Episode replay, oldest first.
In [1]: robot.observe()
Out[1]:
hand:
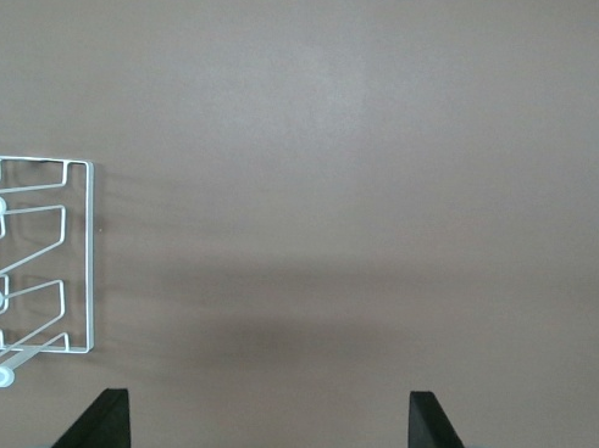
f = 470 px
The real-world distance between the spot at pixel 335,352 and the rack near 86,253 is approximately 32 cm.
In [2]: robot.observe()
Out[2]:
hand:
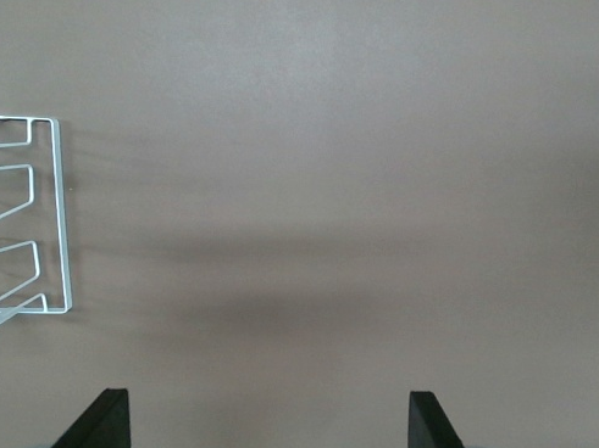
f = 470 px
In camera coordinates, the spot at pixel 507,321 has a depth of 58 cm.
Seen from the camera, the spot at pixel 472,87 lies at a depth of 52 cm.
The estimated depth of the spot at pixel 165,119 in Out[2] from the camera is 53 cm.
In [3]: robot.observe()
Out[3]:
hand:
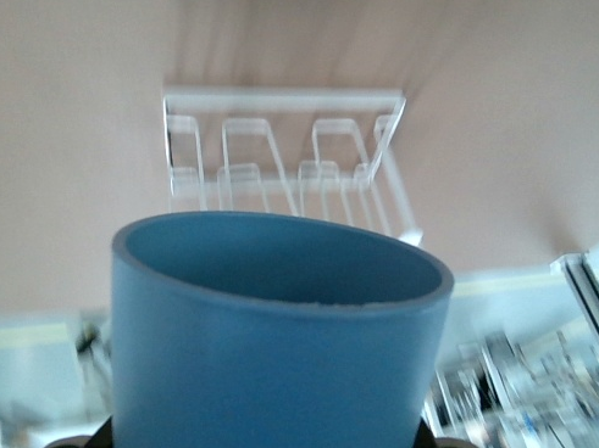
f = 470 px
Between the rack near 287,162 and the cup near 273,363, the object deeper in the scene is the rack.
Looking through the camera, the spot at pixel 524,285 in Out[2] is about 57 cm away.
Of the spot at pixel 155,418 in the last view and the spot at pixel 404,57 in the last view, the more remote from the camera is the spot at pixel 404,57 in the last view.
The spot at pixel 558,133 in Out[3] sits 56 cm from the camera.
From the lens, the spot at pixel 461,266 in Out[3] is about 87 cm away.
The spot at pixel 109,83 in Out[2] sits 52 cm from the camera.
